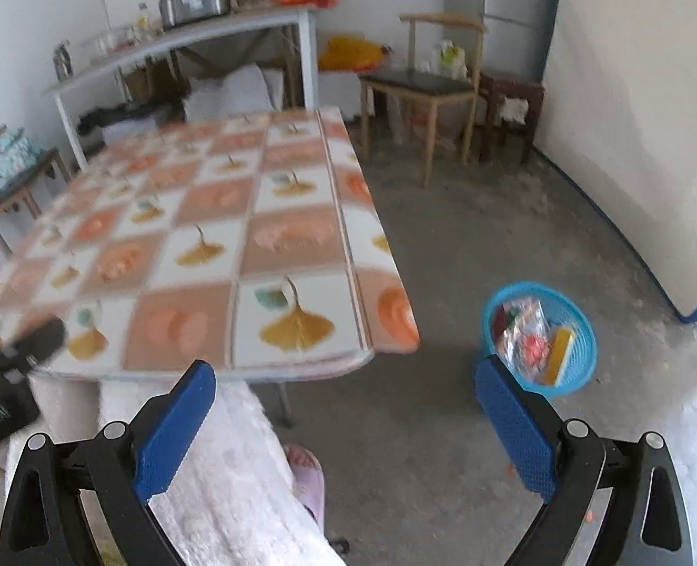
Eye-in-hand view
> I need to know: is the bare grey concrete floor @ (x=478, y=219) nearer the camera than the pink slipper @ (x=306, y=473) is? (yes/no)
No.
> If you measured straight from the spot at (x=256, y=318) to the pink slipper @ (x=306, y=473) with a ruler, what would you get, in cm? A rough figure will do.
Approx. 44 cm.
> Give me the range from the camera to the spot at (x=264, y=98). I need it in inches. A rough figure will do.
Approx. 56 in.
